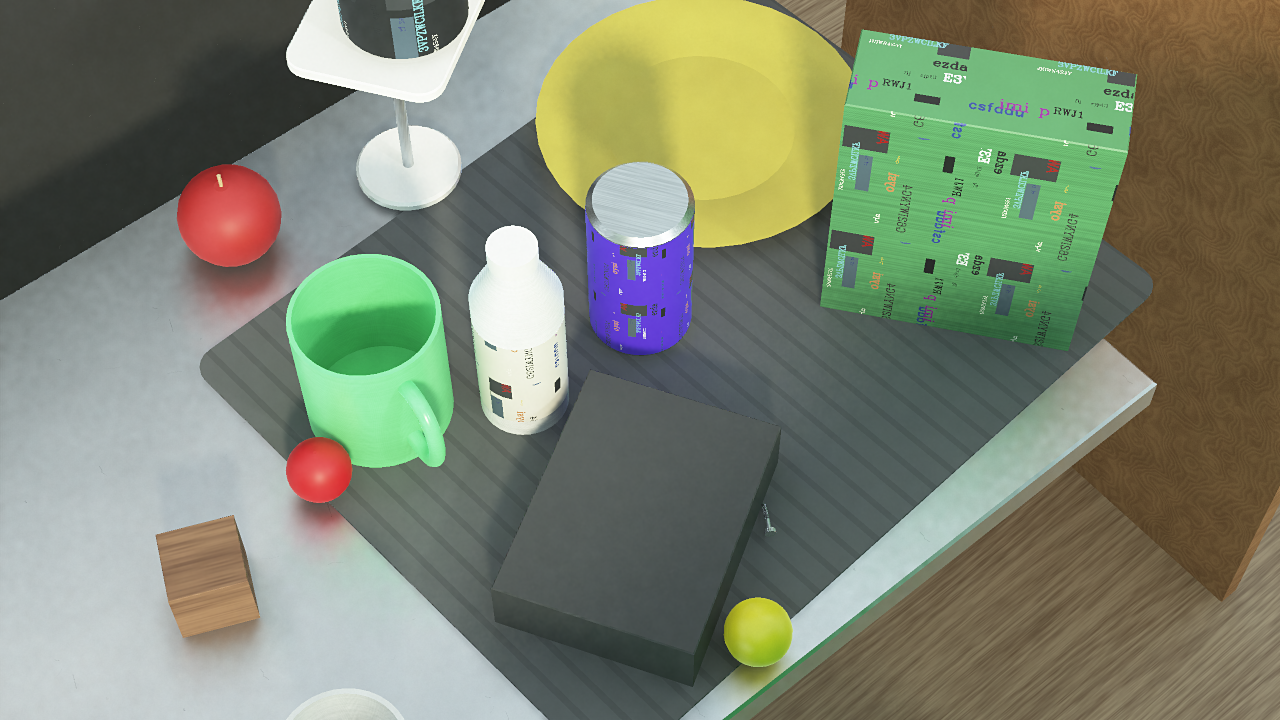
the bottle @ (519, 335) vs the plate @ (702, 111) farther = The plate.
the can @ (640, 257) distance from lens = 4 feet.
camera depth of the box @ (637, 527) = 4 feet.
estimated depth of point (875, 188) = 4 feet.
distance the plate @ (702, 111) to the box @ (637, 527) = 1 foot.
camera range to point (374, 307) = 4 feet.
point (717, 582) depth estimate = 4 feet.
